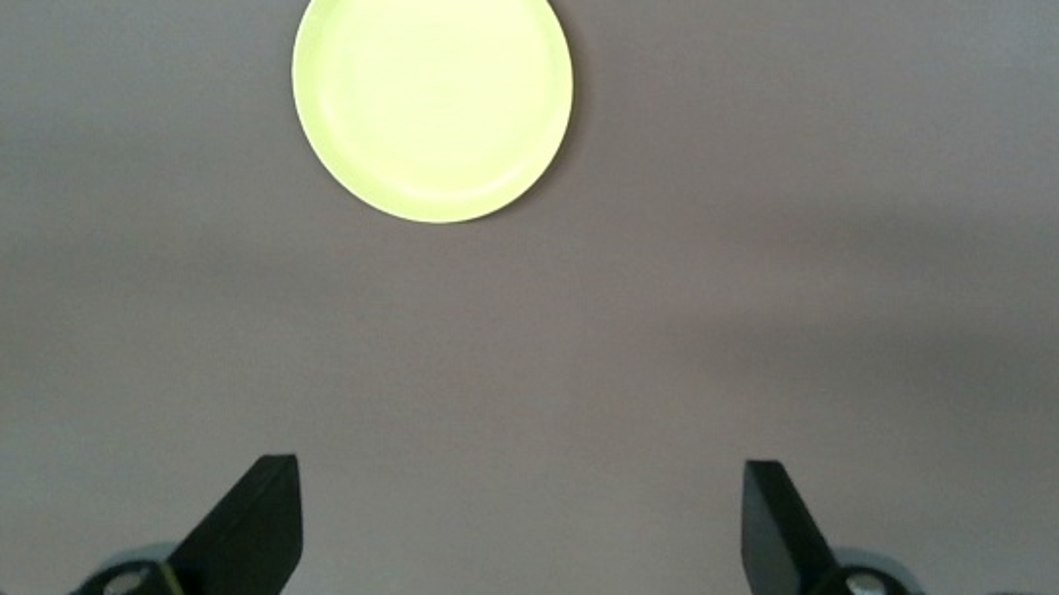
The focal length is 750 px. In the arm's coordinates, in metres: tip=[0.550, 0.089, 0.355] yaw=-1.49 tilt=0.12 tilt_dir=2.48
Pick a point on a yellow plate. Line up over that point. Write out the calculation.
Yellow plate: at (430, 47)
Going straight down, the gripper lands at: (600, 187)
Error right in the image ≈ -0.112 m
Error up in the image ≈ 0.094 m
Image right, in the arm's axes = (cos(yaw), sin(yaw)) = (cos(-1.49), sin(-1.49)) = (0.081, -0.997)
Image up, in the arm's axes = (-sin(yaw), cos(yaw)) = (0.997, 0.081)
Move = error right × image right + error up × image up = -0.112 × (0.081, -0.997) + 0.094 × (0.997, 0.081) = (0.085, 0.119) m
New position = tip + move = (0.550, 0.089) + (0.085, 0.119) = (0.635, 0.208) m
Length of the move = √(0.085² + 0.119²) = 0.146 m
Already lined up (within 0.02 m)? 0.146 ≥ 0.02, so no
